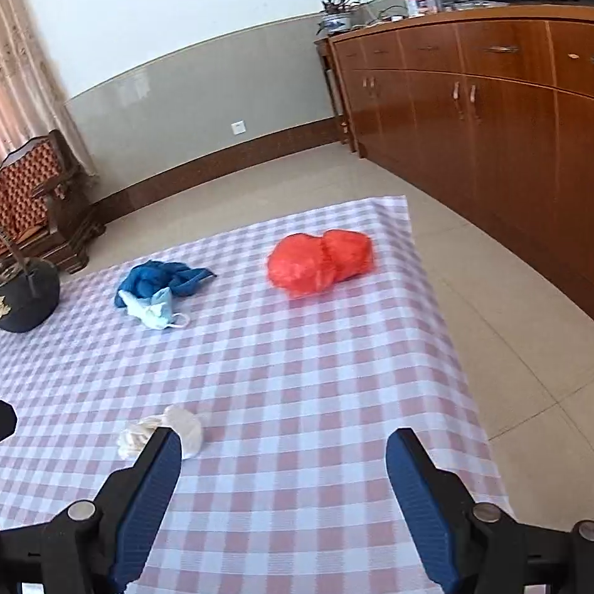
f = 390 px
The face mask stays put; if you carried the red plastic bag at pixel 300,267 there, would you move it right or left across the image?
(A) right
(B) left
-> B
To be horizontally centred in the wrist-camera photo, does the blue cloth at pixel 150,276 need to move right or left?
(A) right
(B) left
-> A
Suppose the fingers open to 10 cm. Is the red plastic bag at pixel 300,267 narrow enough to slip between them?
(A) Yes
(B) No
-> A
